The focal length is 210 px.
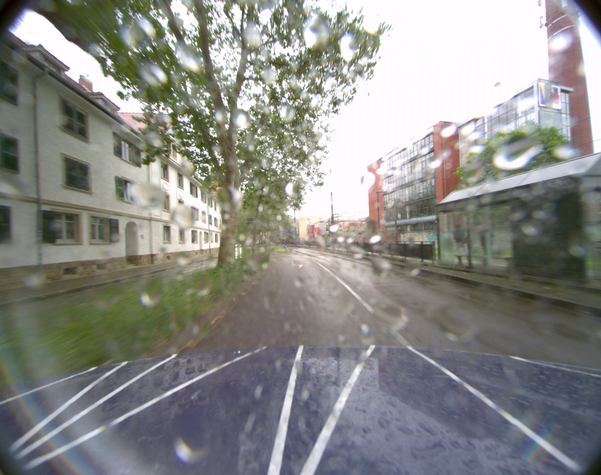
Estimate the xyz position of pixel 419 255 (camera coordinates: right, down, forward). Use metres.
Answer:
(5.75, 0.75, 10.30)

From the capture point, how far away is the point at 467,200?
7845 millimetres

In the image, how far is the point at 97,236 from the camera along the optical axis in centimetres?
1301

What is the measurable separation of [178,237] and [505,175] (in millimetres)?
35457

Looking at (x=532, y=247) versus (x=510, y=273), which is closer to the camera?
(x=532, y=247)

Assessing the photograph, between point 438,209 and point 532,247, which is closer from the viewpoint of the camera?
point 532,247

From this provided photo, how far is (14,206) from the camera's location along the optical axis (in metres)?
8.84

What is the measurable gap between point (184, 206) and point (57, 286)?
15.3 metres

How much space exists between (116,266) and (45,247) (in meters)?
4.09

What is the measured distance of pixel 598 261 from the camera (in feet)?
15.4

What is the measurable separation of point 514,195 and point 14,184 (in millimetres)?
18470

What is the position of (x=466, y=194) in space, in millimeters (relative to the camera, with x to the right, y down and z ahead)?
(6459, -1783, 8290)

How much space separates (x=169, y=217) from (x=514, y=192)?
23.5m

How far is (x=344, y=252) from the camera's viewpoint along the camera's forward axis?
21645 millimetres

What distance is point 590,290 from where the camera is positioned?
4.81 m

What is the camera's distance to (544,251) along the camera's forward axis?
5.56 m

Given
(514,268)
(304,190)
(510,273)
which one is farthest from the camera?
(304,190)

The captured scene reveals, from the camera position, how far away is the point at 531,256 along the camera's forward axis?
5.86 metres

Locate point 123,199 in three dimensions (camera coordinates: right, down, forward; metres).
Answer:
(-12.25, -2.79, 14.50)

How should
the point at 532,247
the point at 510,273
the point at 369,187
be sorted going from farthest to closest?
the point at 369,187 > the point at 510,273 > the point at 532,247

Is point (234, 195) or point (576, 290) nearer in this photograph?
point (576, 290)

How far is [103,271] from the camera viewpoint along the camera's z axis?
42.6 feet

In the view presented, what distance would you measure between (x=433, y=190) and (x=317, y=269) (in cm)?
3251
